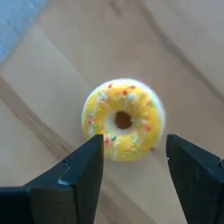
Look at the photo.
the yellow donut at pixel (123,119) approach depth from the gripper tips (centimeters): 2.0
